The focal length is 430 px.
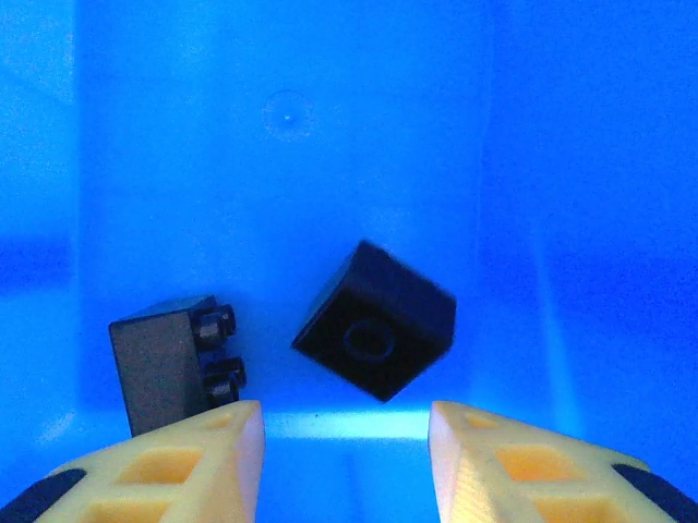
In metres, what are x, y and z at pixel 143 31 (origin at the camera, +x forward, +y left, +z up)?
(0.127, 0.060, 0.070)

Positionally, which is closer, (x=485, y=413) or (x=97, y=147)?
(x=485, y=413)

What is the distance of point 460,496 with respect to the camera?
0.071 meters

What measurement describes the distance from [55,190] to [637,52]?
0.190 metres

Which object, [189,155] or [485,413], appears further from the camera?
[189,155]

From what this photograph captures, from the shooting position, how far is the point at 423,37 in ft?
0.440

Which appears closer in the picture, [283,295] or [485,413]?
[485,413]

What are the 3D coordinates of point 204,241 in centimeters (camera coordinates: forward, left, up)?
(13.2, 4.3, 0.7)

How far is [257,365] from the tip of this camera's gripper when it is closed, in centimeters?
5.0

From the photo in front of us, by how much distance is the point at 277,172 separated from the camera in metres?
0.133

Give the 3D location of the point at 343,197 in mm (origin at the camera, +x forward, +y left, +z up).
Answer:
(134, 0, 20)

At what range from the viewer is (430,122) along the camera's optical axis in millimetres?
135

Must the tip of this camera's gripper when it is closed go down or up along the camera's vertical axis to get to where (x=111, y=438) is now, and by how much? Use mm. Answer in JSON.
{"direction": "down", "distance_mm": 18}

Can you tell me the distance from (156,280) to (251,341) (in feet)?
0.114

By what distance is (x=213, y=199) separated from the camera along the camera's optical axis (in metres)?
0.132

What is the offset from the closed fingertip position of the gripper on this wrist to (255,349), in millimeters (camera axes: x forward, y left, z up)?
(41, 28, 8)

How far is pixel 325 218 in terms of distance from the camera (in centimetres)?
13.4

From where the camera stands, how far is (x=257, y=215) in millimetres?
133

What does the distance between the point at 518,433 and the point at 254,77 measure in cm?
11.9

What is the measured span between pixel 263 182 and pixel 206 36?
0.156 ft

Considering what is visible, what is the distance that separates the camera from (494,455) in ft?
0.218

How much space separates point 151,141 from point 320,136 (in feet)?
0.169

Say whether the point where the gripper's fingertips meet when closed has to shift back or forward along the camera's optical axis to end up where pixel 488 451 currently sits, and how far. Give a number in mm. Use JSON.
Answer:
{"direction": "back", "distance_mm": 25}

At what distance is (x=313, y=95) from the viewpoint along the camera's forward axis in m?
0.133

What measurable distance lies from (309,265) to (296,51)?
0.217ft
